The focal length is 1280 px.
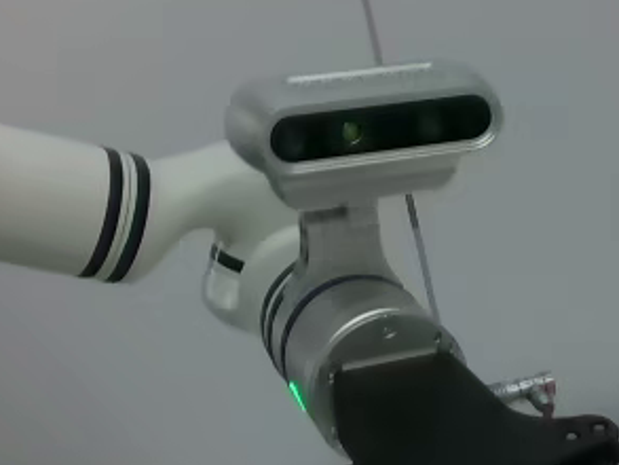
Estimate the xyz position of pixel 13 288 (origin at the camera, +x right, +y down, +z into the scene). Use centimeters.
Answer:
(-18.8, 3.6, 84.8)

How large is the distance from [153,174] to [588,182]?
0.372 metres

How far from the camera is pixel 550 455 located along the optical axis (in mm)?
403

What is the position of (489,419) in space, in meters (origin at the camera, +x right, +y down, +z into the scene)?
(0.059, 0.062, 0.420)

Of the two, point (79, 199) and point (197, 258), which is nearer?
point (79, 199)

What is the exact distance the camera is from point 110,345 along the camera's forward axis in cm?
85.4

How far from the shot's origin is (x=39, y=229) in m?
0.549

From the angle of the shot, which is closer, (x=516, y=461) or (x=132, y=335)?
(x=516, y=461)

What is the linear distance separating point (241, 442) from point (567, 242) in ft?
0.848

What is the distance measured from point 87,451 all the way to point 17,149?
36.7 centimetres

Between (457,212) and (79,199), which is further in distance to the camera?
(457,212)

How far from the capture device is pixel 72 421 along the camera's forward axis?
863mm

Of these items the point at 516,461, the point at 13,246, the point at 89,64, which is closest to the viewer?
the point at 516,461

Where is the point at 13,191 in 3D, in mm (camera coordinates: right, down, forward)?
(-119, -16, 541)

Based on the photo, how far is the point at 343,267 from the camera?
49.4cm

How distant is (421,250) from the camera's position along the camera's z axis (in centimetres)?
85.9

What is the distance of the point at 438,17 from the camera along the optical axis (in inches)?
32.68

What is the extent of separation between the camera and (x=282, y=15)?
827mm

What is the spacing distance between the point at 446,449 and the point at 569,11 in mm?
489

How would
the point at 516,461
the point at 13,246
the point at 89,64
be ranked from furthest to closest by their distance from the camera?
1. the point at 89,64
2. the point at 13,246
3. the point at 516,461

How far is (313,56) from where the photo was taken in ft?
2.728

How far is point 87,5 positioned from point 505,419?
1.626 feet

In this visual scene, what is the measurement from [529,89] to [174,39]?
23.1 cm
